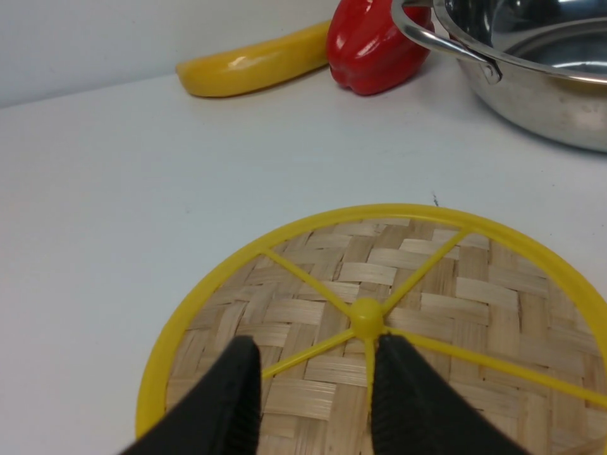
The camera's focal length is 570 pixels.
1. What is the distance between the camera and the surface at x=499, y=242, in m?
Roughly 0.294 meters
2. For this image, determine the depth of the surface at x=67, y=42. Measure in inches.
Roughly 20.3 inches
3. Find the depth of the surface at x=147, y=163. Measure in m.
Roughly 0.430 meters
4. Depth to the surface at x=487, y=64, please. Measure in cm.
Roughly 33.8 centimeters
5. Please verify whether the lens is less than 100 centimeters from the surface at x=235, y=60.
Yep
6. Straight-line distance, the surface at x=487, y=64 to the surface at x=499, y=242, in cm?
Roughly 11.3 centimeters
